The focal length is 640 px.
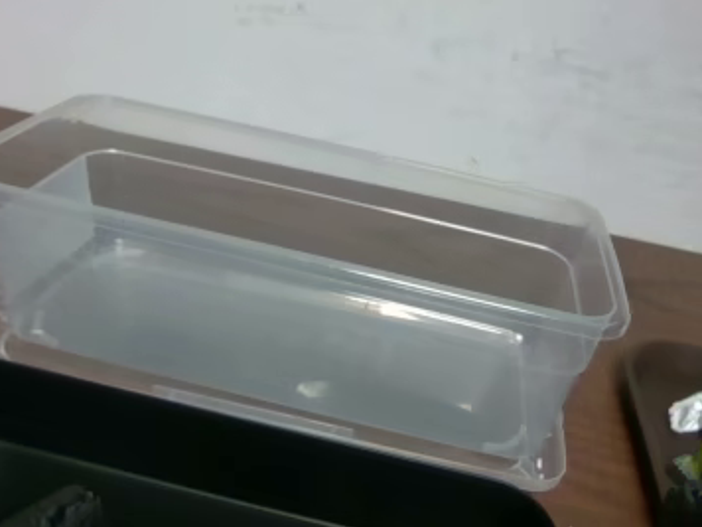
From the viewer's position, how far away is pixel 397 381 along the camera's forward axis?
12.39 inches

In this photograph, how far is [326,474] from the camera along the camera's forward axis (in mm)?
272

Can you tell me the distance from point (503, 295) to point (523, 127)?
0.776 feet

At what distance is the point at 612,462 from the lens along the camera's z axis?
13.39 inches

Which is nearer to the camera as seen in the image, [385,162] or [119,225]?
[119,225]

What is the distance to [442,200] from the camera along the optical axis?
379mm

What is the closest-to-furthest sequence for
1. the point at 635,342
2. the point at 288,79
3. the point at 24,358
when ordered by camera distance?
the point at 24,358 < the point at 635,342 < the point at 288,79

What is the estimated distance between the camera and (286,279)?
29.3cm

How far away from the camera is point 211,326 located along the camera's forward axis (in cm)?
32.0

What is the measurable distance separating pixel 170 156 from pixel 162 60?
230mm

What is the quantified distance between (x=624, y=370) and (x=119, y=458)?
0.315m

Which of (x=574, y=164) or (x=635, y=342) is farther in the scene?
(x=574, y=164)

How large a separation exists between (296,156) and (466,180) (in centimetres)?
10.3

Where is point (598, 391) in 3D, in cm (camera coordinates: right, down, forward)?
(15.6, 8.1, 39.4)

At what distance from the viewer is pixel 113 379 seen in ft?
1.119

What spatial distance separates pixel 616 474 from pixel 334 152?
0.795ft

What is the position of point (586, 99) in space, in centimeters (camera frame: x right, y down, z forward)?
(20.5, -14.2, 55.3)

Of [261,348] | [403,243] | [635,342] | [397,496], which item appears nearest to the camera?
[397,496]

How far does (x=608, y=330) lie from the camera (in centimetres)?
26.8

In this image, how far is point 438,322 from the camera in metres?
0.290

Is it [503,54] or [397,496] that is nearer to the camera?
[397,496]

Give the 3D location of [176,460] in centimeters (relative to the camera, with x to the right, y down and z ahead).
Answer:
(-7.7, 8.7, 28.2)

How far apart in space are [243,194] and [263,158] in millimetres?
27
